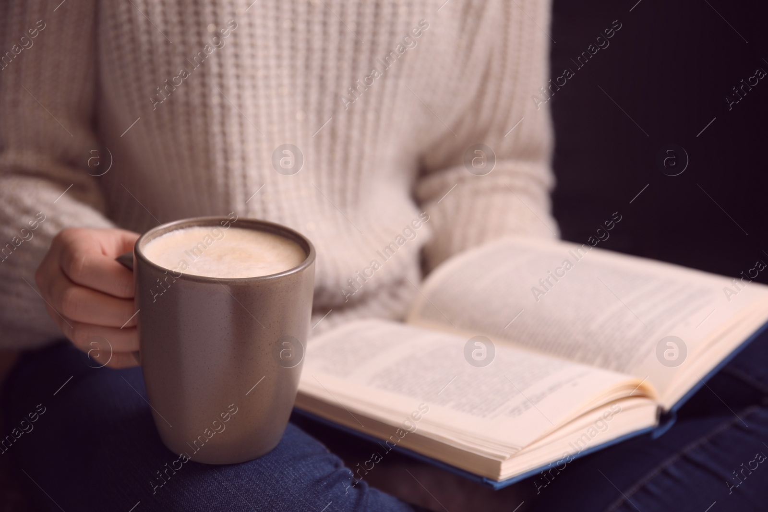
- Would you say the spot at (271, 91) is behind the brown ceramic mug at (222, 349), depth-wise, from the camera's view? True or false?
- True
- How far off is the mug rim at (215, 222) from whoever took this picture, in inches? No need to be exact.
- About 19 inches.
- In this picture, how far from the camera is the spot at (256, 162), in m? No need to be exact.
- I'd say 0.65 metres.
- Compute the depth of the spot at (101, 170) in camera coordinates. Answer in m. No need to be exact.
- It's 0.70 metres away.
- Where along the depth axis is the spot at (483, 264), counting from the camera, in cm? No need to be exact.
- The depth is 69 centimetres.
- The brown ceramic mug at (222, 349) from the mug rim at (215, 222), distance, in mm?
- Estimated: 74 millimetres.
